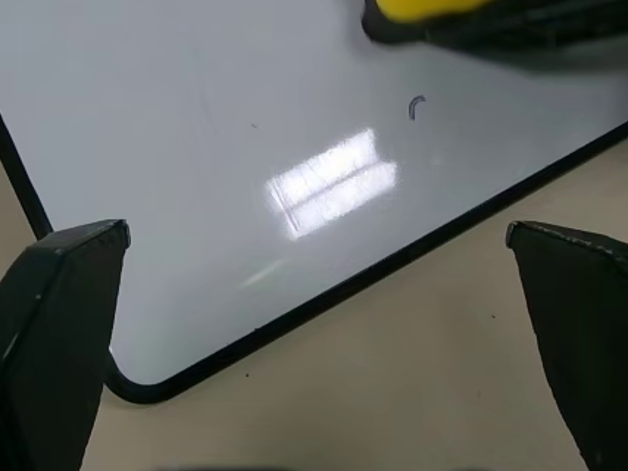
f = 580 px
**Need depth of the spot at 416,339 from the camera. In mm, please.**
168

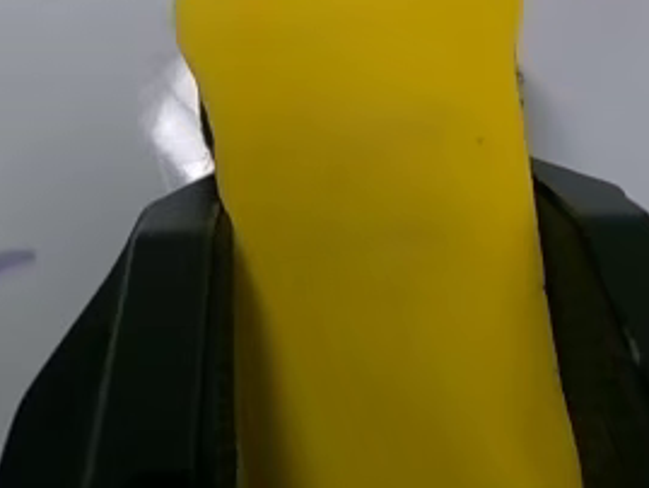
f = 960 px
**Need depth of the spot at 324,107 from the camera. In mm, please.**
88

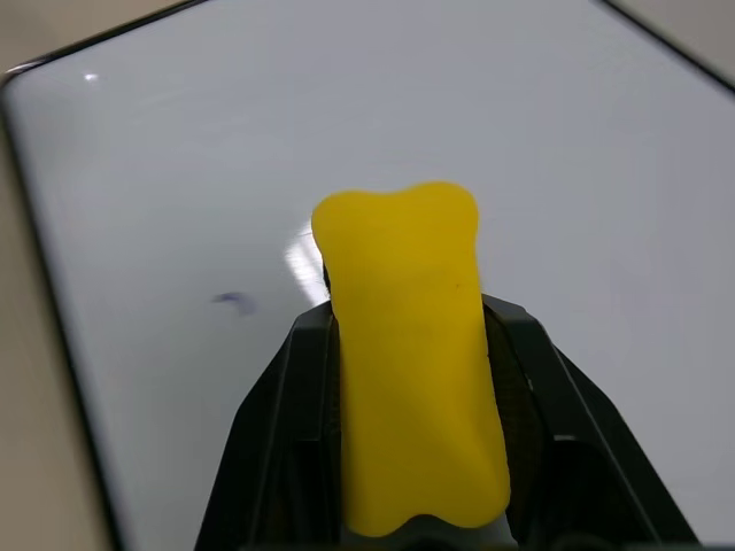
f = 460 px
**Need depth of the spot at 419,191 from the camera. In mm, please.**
96

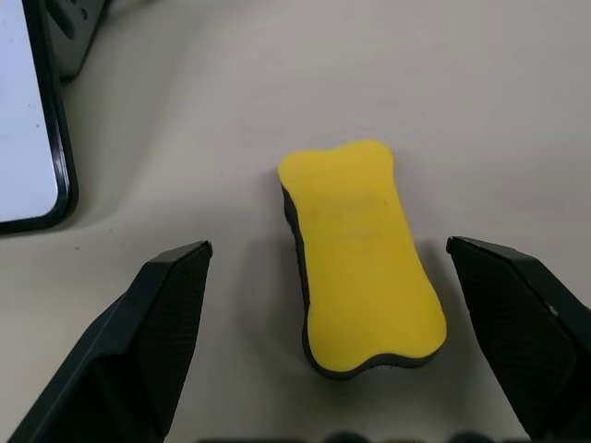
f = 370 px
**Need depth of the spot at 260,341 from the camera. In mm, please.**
107

